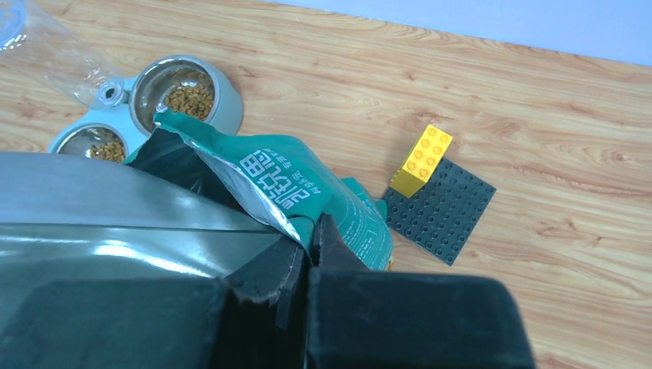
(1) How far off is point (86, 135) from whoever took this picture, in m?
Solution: 0.482
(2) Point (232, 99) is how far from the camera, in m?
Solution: 0.491
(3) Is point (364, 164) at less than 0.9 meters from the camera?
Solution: yes
